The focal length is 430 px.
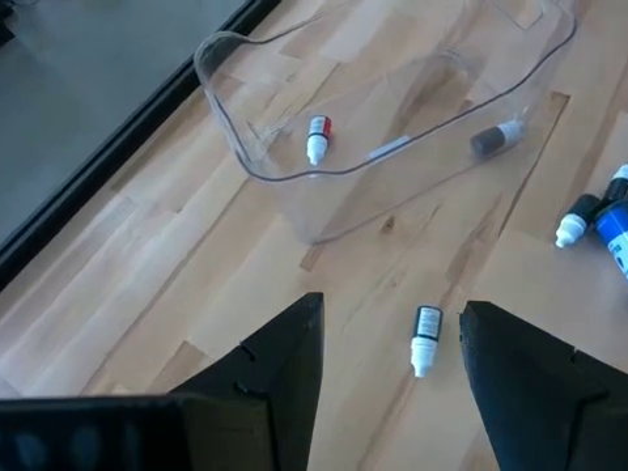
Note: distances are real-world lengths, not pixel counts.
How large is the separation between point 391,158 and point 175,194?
0.208 metres

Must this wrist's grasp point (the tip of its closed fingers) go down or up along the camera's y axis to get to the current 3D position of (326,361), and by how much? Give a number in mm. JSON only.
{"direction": "down", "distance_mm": 72}

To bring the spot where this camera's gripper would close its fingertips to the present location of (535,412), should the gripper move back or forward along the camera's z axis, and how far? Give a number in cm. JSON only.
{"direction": "back", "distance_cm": 3.9}

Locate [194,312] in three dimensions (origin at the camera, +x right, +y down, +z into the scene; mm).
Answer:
(-96, 62, 355)

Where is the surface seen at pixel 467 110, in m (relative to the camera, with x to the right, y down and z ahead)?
(0.149, -0.121, 0.398)

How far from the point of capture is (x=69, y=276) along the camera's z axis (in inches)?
15.77

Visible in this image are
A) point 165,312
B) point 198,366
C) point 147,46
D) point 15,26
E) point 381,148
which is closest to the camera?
point 198,366

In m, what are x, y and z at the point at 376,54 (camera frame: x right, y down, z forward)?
(0.068, -0.196, 0.453)

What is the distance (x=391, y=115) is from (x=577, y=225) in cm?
19.7

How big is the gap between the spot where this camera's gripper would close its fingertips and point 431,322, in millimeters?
194

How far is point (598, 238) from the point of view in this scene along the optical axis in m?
0.304

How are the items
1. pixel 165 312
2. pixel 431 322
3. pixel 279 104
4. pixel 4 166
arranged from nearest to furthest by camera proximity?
pixel 431 322 → pixel 165 312 → pixel 279 104 → pixel 4 166

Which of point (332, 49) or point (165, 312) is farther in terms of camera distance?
point (332, 49)

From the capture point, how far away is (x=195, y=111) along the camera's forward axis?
18.49 inches

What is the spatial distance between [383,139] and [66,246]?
314mm

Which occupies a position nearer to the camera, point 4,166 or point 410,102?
point 410,102

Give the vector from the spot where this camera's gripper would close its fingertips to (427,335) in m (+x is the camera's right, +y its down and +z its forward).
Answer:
(0.057, 0.049, 0.177)

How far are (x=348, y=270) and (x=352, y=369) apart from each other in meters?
0.078

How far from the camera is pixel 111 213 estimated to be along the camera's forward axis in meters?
0.426

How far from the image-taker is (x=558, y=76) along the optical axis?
386 millimetres

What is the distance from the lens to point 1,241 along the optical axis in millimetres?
419

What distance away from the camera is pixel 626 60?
1.237ft

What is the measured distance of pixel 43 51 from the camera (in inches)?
88.34

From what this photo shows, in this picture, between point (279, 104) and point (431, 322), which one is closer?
point (431, 322)

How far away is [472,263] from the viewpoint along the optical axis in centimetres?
31.9

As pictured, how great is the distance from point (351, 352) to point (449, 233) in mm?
123

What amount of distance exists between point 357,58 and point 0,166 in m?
1.973
